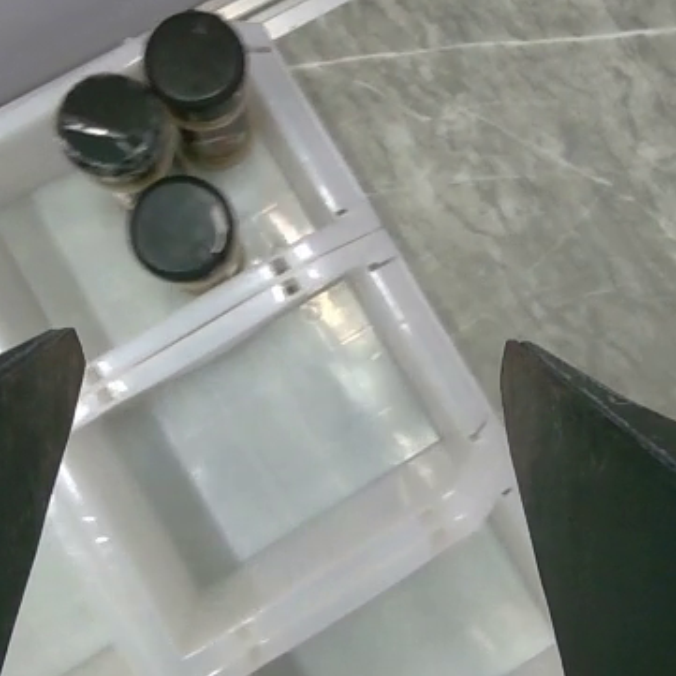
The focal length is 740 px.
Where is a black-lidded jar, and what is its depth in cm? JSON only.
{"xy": [195, 57], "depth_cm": 28.2}
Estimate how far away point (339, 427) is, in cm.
37.9
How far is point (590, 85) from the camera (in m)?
0.407
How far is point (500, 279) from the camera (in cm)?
39.4
